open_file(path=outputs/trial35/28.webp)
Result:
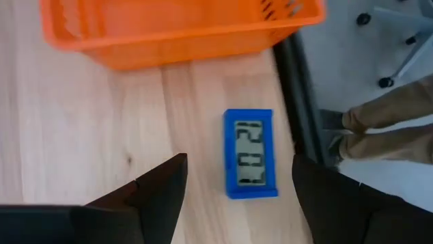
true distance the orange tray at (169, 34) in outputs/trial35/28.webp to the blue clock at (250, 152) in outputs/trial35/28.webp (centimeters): 9.8
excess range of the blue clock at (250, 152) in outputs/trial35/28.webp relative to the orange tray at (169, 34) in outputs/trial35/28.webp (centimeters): 4.1
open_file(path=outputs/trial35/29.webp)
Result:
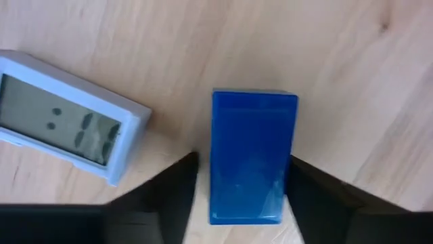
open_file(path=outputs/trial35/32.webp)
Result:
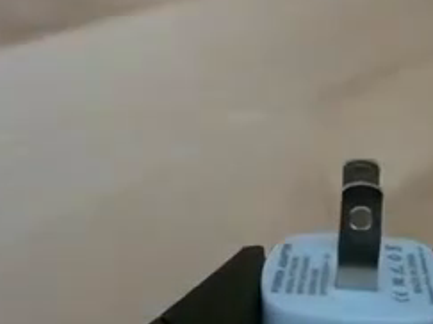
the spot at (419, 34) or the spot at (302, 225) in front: spot at (302, 225)
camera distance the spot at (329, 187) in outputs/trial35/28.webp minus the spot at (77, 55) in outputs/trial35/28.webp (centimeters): -9.2
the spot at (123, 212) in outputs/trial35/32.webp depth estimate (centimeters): 17.4
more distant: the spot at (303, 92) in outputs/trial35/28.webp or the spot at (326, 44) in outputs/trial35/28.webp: spot at (326, 44) in outputs/trial35/28.webp
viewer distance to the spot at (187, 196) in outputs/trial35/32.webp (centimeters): 18.5
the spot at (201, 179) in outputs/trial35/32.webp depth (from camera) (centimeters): 18.8
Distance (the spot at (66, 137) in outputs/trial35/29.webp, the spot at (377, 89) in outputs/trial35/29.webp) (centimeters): 13.2
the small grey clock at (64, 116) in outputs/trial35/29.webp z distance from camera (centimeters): 8.5
